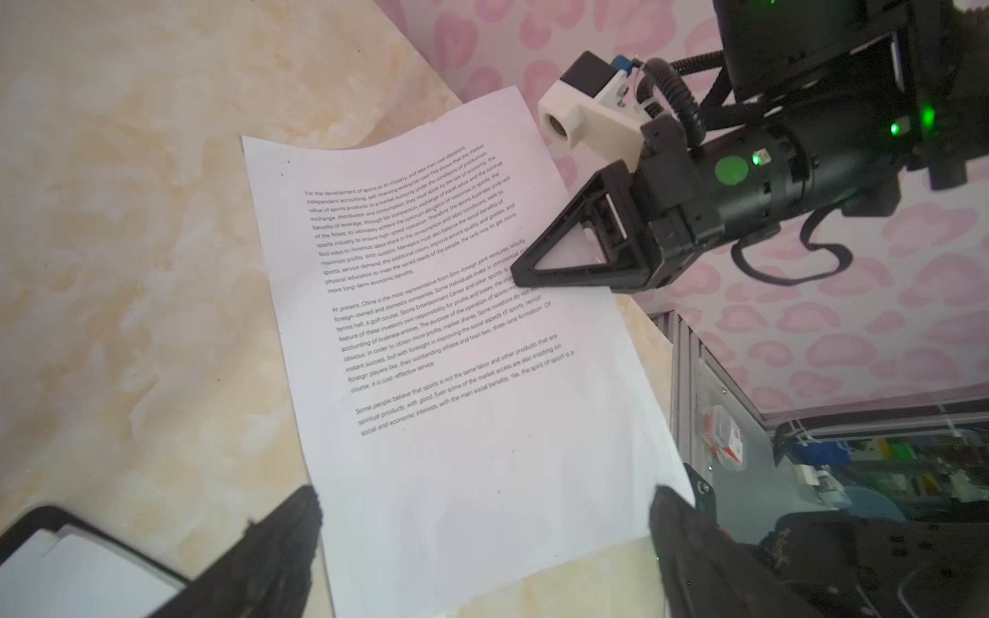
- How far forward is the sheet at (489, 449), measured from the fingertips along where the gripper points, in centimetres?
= 9.5
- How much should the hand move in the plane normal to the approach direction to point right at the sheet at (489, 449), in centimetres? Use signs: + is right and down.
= (0.6, 8.2)
